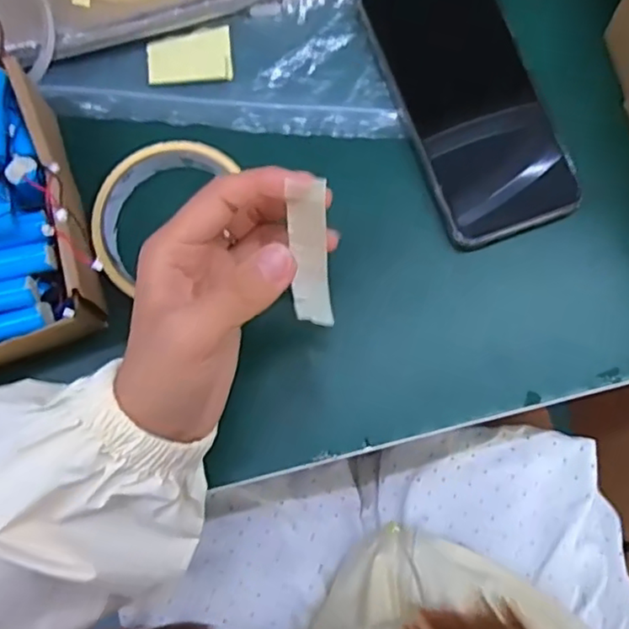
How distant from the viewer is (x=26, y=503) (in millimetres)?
255

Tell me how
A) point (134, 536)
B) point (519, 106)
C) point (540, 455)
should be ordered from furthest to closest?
1. point (540, 455)
2. point (519, 106)
3. point (134, 536)

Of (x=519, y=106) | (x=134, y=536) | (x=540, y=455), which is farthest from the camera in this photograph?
(x=540, y=455)

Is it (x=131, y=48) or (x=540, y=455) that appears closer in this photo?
(x=131, y=48)

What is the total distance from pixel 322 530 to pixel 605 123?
35.0 cm

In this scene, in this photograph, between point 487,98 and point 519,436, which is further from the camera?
point 519,436

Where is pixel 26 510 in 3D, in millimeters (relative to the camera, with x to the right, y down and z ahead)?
(-117, 81, 257)

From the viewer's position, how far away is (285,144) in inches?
14.23

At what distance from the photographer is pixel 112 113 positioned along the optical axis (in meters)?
0.365

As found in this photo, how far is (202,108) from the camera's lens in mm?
370

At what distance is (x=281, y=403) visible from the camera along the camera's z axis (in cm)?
33.8

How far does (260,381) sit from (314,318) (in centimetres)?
6.6

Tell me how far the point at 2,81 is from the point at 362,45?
0.196m

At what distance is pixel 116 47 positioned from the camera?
372 mm

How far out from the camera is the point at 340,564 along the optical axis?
18.75 inches

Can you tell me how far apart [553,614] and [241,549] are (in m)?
0.230

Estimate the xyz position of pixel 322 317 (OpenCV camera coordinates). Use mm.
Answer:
(4, 3, 292)

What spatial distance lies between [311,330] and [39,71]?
8.35 inches

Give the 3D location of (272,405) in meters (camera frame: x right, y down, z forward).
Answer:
(-0.022, 0.051, 0.337)

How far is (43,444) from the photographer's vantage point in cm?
26.3

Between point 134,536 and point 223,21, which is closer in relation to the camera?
point 134,536

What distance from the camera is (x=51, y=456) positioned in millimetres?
260

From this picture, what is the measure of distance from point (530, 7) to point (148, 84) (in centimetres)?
23.1
